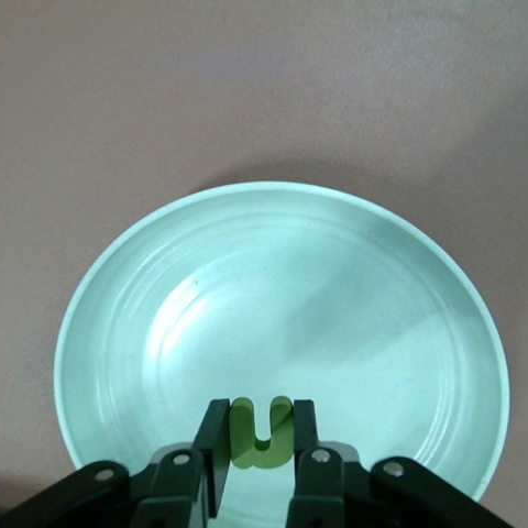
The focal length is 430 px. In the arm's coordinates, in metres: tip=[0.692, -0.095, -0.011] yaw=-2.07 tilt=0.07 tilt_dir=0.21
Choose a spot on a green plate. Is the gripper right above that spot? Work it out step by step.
Green plate: pixel (155, 330)
Where the gripper would land: (261, 420)
Error right in the picture ≈ -0.051 m
Error up in the picture ≈ 0.029 m
Picture right, in the arm's axes = (cos(yaw), sin(yaw)) = (cos(-2.07), sin(-2.07)) = (-0.479, -0.878)
Picture up, in the arm's axes = (-sin(yaw), cos(yaw)) = (0.878, -0.479)
Move = error right × picture right + error up × picture up = -0.051 × (-0.479, -0.878) + 0.029 × (0.878, -0.479) = (0.050, 0.031) m
New position = tip + move = (0.692, -0.095) + (0.050, 0.031) = (0.742, -0.064) m
Length of the move = √(0.050² + 0.031²) = 0.059 m
Lined up (within 0.02 m)? 0.059 ≥ 0.02, so no
